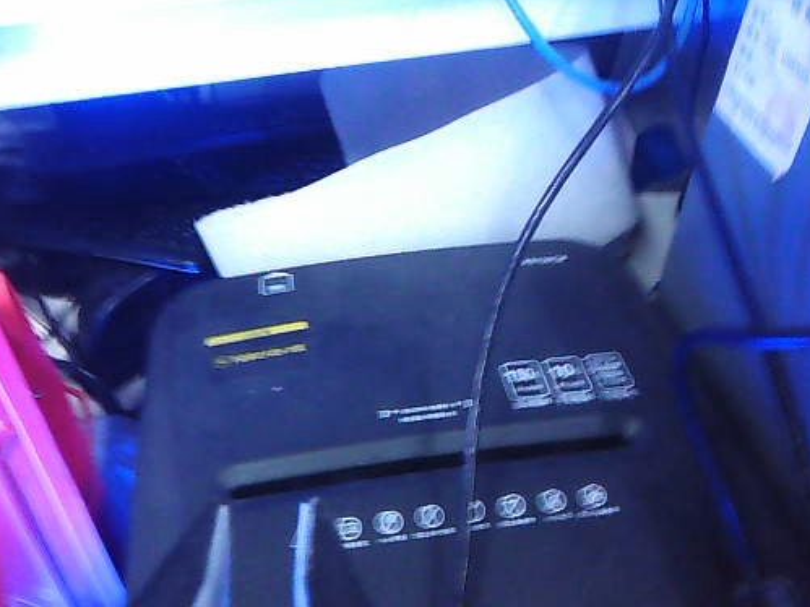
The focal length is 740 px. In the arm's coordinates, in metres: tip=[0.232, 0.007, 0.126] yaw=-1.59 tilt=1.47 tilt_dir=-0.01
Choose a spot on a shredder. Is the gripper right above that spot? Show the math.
Shredder: pixel (421, 430)
Spot straight below the gripper: below the picture
Offset right in the picture ≈ 0.030 m
Offset up in the picture ≈ 0.204 m
Picture right, in the arm's axes = (cos(yaw), sin(yaw)) = (cos(-1.59), sin(-1.59)) = (-0.019, -1.000)
Picture up, in the arm's axes = (-sin(yaw), cos(yaw)) = (1.000, -0.019)
Move = offset right × picture right + offset up × picture up = 0.030 × (-0.019, -1.000) + 0.204 × (1.000, -0.019) = (0.203, -0.034) m
New position = tip + move = (0.232, 0.007) + (0.203, -0.034) = (0.435, -0.027) m
Length of the move = √(0.203² + (-0.034)²) = 0.206 m
Lined up (within 0.02 m)? 0.206 ≥ 0.02, so no
